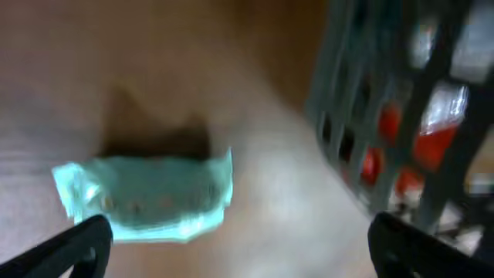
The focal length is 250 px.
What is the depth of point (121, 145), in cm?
18.1
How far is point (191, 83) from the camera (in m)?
0.177
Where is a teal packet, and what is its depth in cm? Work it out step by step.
Location: (147, 194)
Edges: (63, 205), (231, 194)
Apparent size = √((231 - 63)² + (205 - 194)²) = 168 px
Actual size ≈ 10.7 cm
Distance = focal length · actual size / apparent size = 250 · 10.7 / 168 = 15.9 cm
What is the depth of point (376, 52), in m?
0.133
